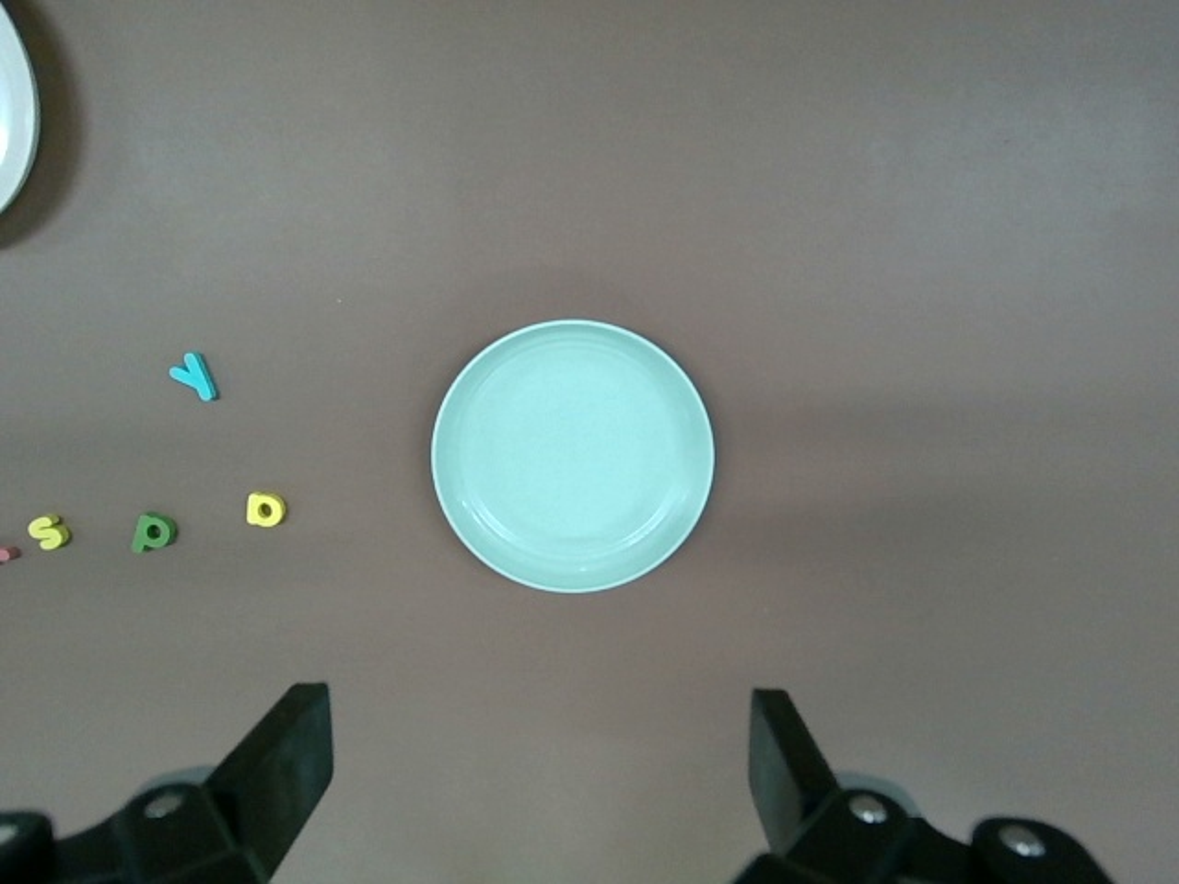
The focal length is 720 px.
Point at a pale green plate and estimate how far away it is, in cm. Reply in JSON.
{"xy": [573, 457], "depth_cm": 52.4}
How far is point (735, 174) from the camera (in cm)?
48.5
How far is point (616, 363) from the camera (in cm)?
50.5
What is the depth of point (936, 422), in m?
0.53
